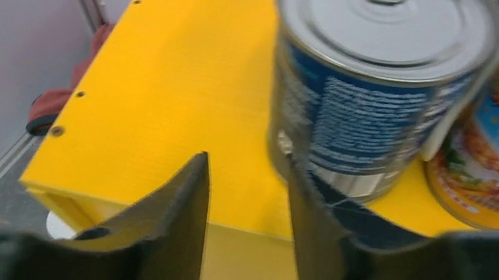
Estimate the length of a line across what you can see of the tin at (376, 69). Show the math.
Actual size ~ 7.1 cm
Edges: (278, 35), (457, 97)
Size in pixels = sqrt((457 - 278)**2 + (97 - 35)**2) = 189 px
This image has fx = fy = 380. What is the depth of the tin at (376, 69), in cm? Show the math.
Distance = focal length * actual size / size in pixels = 380 * 7.1 / 189 = 14.3 cm
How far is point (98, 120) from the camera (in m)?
0.25
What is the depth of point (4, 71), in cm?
63.1
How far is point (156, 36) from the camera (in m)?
0.29
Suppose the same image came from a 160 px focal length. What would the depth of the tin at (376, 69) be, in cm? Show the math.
Distance = focal length * actual size / size in pixels = 160 * 7.1 / 189 = 6.0 cm
